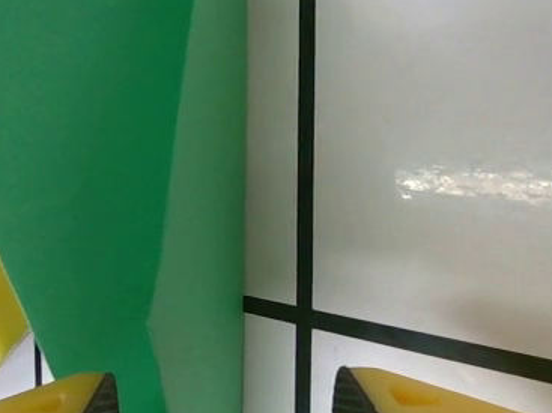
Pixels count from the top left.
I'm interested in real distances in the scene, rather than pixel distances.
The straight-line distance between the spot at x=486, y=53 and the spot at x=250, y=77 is 2 inches.
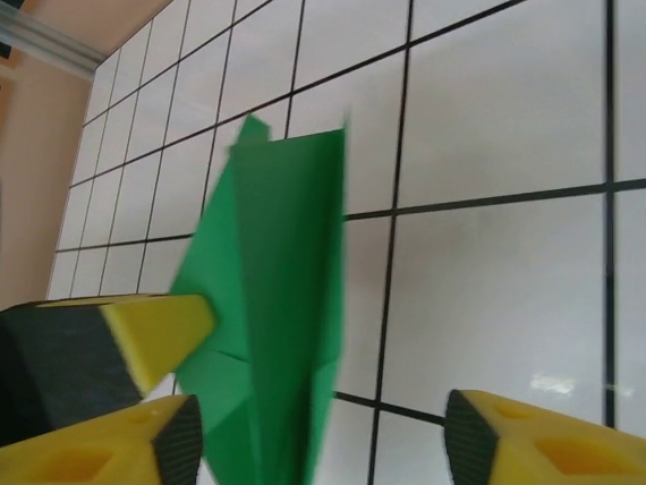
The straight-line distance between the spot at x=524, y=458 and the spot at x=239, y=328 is 5 inches.
